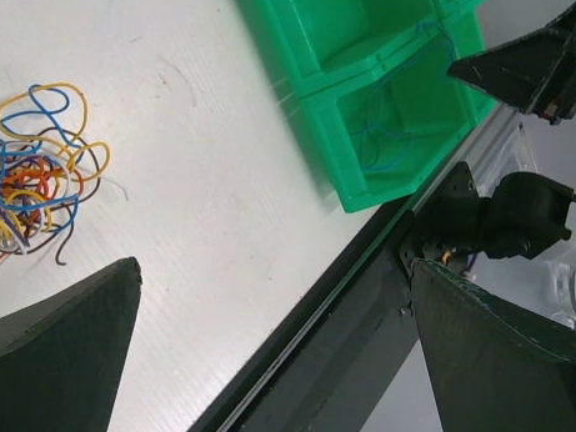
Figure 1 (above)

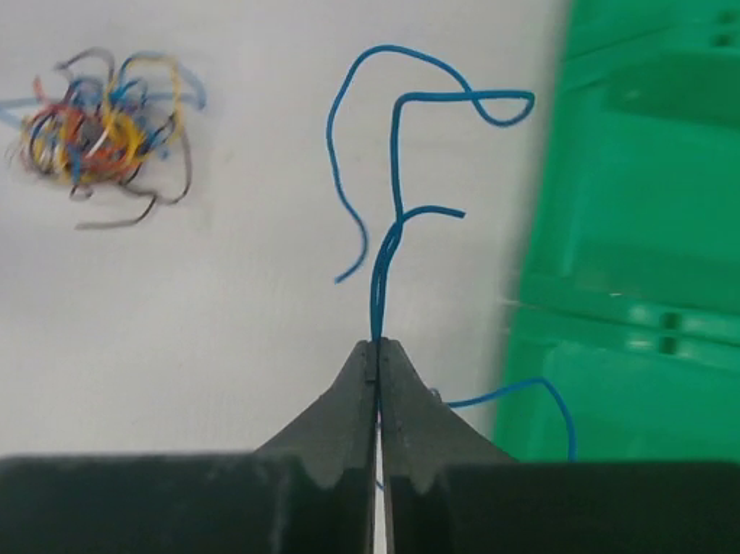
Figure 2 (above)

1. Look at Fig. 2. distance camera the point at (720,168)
11.2 inches
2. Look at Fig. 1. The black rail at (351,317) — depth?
20.2 inches
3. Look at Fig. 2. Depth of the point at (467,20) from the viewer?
12.5 inches
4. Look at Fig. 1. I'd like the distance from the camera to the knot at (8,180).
9.8 inches
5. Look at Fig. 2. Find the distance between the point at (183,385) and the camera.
13.2 inches
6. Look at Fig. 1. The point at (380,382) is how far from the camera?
21.3 inches
